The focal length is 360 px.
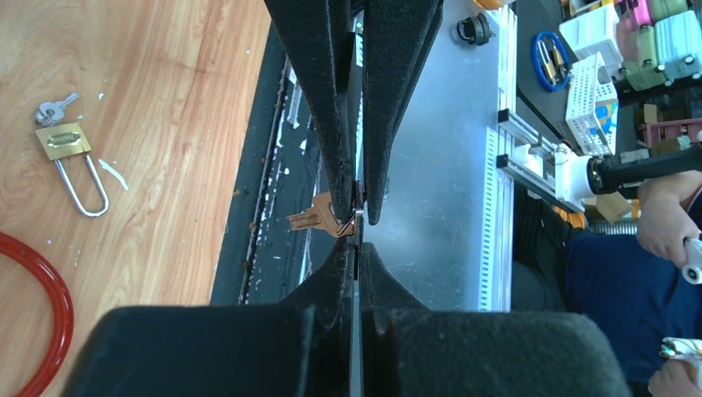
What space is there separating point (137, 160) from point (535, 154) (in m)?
0.868

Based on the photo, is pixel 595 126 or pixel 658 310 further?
pixel 595 126

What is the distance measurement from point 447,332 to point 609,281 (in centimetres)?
105.7

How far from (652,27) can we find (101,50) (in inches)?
176.93

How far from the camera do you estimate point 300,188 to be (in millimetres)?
447

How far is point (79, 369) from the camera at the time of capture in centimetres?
3.2

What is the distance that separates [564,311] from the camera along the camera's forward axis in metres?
0.912

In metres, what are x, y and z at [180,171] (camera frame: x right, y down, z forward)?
(-0.178, -0.031, 0.358)

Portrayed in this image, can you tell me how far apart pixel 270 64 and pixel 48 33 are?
214mm

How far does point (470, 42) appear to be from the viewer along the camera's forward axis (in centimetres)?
74.3

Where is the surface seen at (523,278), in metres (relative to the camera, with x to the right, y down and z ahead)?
(0.394, 0.180, 0.843)

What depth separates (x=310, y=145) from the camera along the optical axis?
46.5 cm

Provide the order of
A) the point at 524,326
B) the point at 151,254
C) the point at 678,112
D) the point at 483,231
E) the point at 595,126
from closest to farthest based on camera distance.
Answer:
1. the point at 524,326
2. the point at 151,254
3. the point at 483,231
4. the point at 595,126
5. the point at 678,112

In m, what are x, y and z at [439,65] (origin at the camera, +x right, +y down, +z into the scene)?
(0.154, -0.258, 0.672)

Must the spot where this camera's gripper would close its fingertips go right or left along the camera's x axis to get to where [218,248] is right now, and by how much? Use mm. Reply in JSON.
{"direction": "left", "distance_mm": 146}

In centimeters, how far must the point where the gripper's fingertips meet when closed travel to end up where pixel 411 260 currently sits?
43.5

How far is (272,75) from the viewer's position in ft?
1.466

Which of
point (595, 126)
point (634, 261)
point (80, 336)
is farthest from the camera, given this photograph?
point (595, 126)

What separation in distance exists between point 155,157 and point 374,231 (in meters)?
0.296

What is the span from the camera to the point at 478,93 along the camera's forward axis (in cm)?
75.6

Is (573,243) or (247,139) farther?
(573,243)

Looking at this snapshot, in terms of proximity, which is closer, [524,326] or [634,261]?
[524,326]

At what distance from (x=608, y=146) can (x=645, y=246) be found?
438 mm

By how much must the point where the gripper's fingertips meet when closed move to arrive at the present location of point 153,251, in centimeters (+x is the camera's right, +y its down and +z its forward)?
(-19.2, 2.8, 18.6)

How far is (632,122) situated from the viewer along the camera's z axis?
179.71 inches

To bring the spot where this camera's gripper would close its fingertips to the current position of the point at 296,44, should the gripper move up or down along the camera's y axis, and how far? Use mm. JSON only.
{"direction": "up", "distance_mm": 54}

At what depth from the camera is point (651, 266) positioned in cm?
84.1
